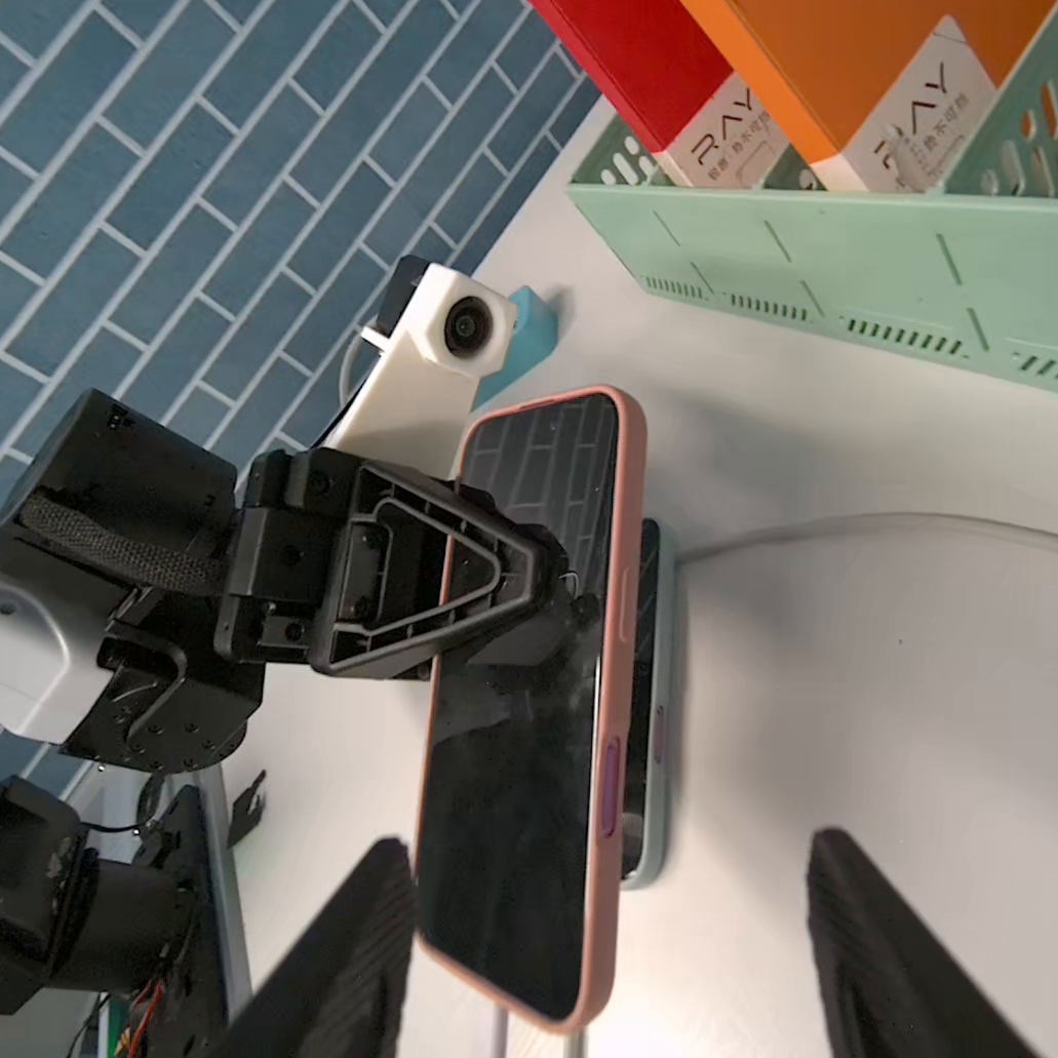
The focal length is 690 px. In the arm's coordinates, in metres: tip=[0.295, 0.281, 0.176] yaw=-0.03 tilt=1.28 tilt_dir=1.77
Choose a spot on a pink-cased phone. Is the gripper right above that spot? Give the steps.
Pink-cased phone: at (627, 501)
Where the gripper would land: (944, 996)
Gap right in the picture ≈ -0.016 m
Gap up in the picture ≈ 0.090 m
Picture right, in the arm's axes = (cos(yaw), sin(yaw)) = (cos(-0.03), sin(-0.03)) = (1.000, -0.030)
Picture up, in the arm's axes = (-sin(yaw), cos(yaw)) = (0.030, 1.000)
Move = gap right × picture right + gap up × picture up = -0.016 × (1.000, -0.030) + 0.090 × (0.030, 1.000) = (-0.013, 0.090) m
Goal = tip + move = (0.295, 0.281) + (-0.013, 0.090) = (0.282, 0.371) m
Length of the move = √((-0.013)² + 0.090²) = 0.091 m
Lined up (within 0.02 m)? 0.091 ≥ 0.02, so no
